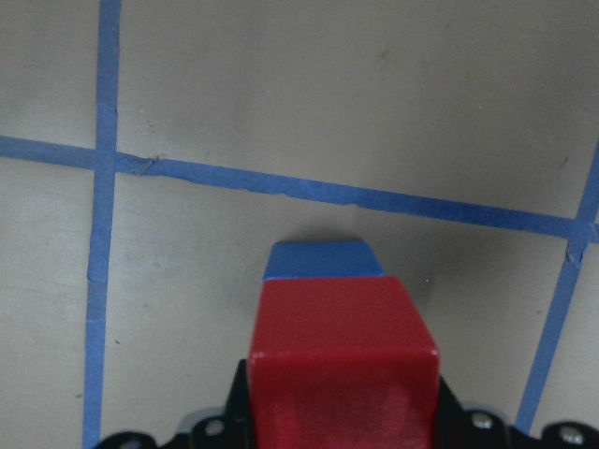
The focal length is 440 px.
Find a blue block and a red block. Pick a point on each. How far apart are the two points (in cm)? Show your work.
Blue block: at (323, 260), depth ≈ 19.0 cm
Red block: at (342, 346), depth ≈ 11.4 cm
Offset across the image ≈ 1.6 cm
Depth offset = 19.0 - 11.4 = 7.6 cm
Straight-line distance = sqrt(offset across the image^2 + depth offset^2) = sqrt(1.6^2 + 7.6^2) = 7.8 cm
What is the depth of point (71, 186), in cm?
21.3
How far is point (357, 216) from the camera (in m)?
0.216
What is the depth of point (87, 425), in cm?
24.3
